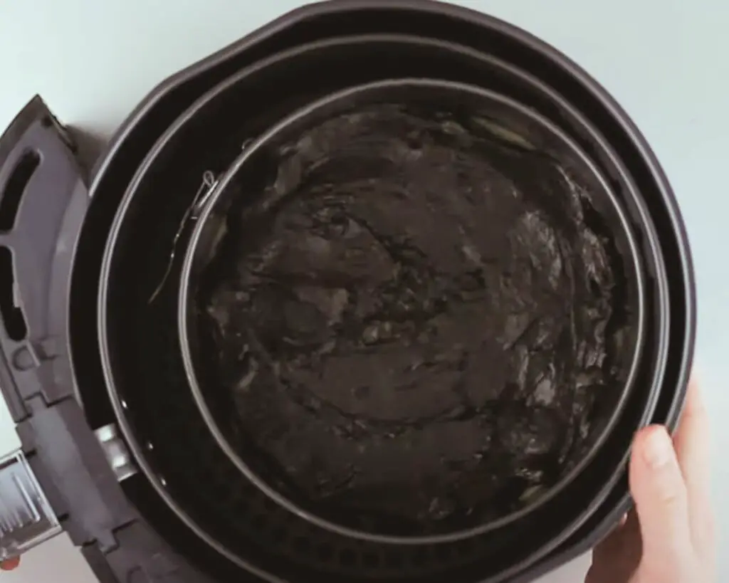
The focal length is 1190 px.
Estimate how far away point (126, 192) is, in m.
0.409
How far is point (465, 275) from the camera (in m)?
0.456
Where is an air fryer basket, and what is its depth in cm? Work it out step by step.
Pixel: (464, 378)
Edges: (410, 542), (413, 80)
Apparent size = √((413 - 410)² + (542 - 80)²) = 462 px
Physical size ≈ 17.5 cm
Depth = focal length · physical size / apparent size = 1190 · 17.5 / 462 = 45.1 cm
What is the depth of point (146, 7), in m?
0.429
